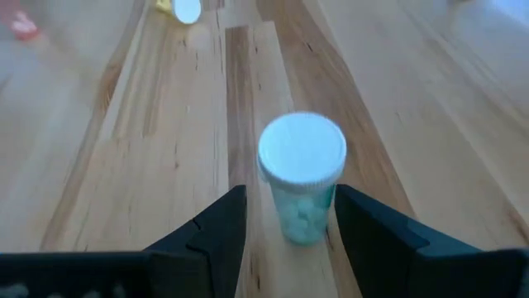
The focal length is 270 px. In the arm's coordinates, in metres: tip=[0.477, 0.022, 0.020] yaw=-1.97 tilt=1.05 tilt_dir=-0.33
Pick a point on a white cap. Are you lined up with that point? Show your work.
White cap: at (302, 179)
Going straight down, the gripper lands at: (295, 195)
Offset right in the image ≈ 0.003 m
Offset up in the image ≈ -0.015 m (as if seen from straight overhead; perspective puts the point's pixel above the landing spot)
Image right, in the arm's axes = (cos(yaw), sin(yaw)) = (cos(-1.97), sin(-1.97)) = (-0.389, -0.921)
Image up, in the arm's axes = (-sin(yaw), cos(yaw)) = (0.921, -0.389)
Move = offset right × image right + offset up × image up = 0.003 × (-0.389, -0.921) + (-0.015) × (0.921, -0.389) = (-0.015, 0.003) m
Target = tip + move = (0.477, 0.022) + (-0.015, 0.003) = (0.462, 0.025) m
Length of the move = √((-0.015)² + 0.003²) = 0.015 m
Lined up (within 0.02 m)? 0.015 < 0.02, so yes
